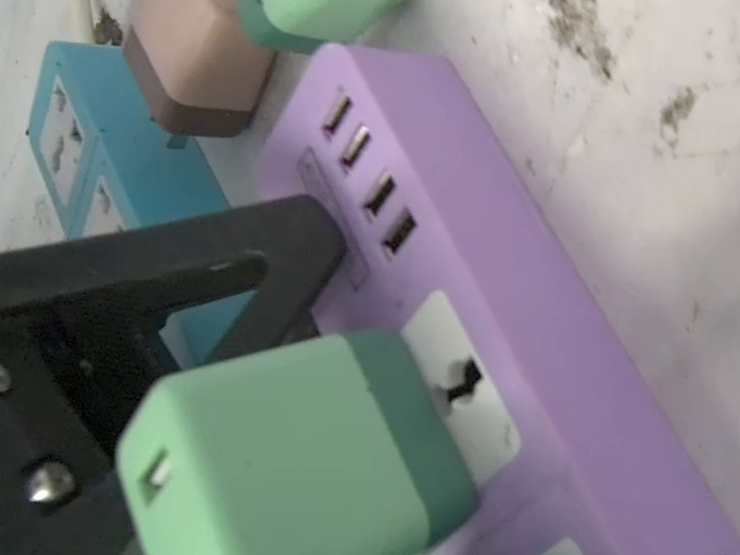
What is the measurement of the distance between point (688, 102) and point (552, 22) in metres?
0.039

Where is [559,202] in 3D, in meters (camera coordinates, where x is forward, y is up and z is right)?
(0.149, 0.016, 0.042)

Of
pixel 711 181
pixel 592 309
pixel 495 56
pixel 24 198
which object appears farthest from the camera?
pixel 24 198

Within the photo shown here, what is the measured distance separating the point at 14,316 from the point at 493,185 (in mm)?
92

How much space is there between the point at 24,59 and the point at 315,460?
37.5cm

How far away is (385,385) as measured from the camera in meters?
0.134

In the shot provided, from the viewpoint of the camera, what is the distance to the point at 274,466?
0.391 feet

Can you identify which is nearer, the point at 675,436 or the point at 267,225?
the point at 675,436

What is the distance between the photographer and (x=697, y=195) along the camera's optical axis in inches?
4.74

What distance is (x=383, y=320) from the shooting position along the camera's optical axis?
0.152 m

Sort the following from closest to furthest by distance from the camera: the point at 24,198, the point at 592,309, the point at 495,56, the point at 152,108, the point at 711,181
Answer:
the point at 711,181
the point at 592,309
the point at 495,56
the point at 152,108
the point at 24,198

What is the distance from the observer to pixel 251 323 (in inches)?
6.00

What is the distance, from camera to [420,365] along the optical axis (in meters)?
0.141

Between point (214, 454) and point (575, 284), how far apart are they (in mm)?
72

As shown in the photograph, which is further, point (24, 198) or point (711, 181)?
point (24, 198)

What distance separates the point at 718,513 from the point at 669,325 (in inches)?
1.38

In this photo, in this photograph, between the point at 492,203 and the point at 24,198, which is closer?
the point at 492,203

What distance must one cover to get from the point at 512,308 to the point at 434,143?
0.130 ft

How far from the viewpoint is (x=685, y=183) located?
12.2 centimetres

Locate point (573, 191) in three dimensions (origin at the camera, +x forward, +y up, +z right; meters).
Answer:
(0.145, 0.018, 0.044)

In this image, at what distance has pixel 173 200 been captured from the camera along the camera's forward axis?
0.845 ft

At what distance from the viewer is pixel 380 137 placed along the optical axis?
0.148 meters

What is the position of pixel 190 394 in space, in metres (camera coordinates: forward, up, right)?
(0.121, -0.016, -0.025)
